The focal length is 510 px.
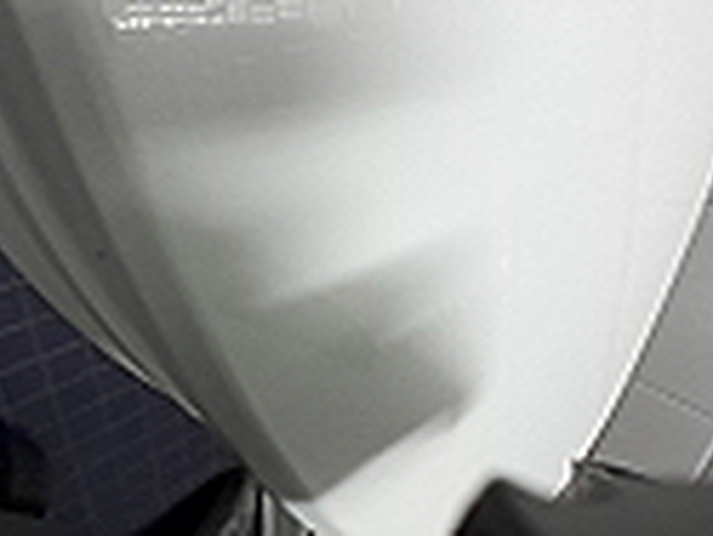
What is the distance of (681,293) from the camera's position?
394 mm

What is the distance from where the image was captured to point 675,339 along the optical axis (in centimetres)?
40.6

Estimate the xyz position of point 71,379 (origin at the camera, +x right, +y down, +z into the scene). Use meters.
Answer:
(-0.363, 0.142, 0.626)

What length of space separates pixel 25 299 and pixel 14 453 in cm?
16.8

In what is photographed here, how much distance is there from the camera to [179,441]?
81.0cm

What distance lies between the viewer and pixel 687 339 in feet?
1.316

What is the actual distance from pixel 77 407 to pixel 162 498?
10.76 inches

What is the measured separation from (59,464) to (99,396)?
0.106m

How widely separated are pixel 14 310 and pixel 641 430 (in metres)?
0.636

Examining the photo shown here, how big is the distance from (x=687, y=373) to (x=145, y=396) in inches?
25.63

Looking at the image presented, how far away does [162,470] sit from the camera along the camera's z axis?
2.639ft

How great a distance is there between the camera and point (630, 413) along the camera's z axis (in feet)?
1.480

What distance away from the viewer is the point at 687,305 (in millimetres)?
394

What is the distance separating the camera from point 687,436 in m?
0.423

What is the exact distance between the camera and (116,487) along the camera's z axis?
2.447 ft

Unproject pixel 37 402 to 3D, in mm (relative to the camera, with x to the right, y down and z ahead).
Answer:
(-394, 165, 602)

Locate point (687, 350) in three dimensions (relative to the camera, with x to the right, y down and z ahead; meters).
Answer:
(0.250, 0.063, 0.403)
